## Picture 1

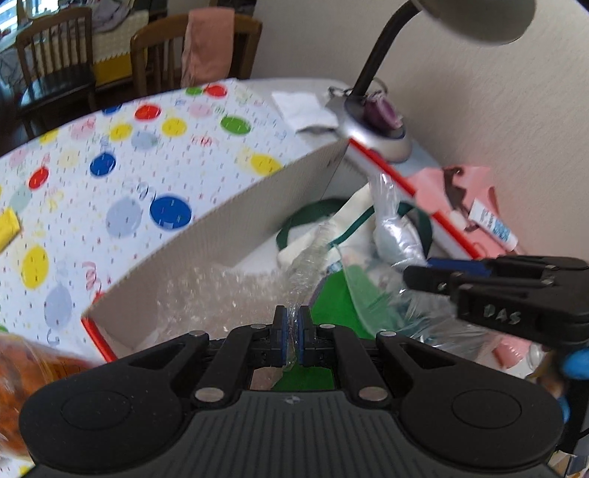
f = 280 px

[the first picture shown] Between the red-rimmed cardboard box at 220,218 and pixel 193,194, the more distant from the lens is pixel 193,194.
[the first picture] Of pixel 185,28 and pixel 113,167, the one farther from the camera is pixel 185,28.
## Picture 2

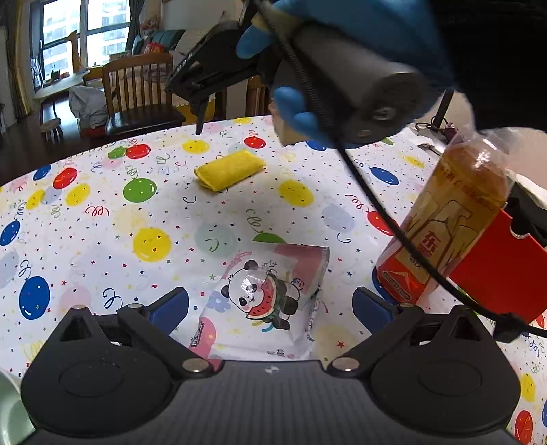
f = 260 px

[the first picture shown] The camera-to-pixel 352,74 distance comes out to 0.59 meters.
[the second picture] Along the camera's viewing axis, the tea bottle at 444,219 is 0.16 meters out.
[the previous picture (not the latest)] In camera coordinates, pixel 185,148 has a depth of 0.33 meters.
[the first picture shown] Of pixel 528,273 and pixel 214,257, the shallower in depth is pixel 528,273.
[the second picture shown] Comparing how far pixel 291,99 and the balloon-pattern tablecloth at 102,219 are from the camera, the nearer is pixel 291,99.
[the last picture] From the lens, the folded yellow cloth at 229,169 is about 0.30 meters away.
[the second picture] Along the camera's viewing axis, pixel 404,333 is 0.07 meters out.
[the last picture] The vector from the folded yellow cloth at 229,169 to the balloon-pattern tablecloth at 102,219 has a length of 0.16 meters.
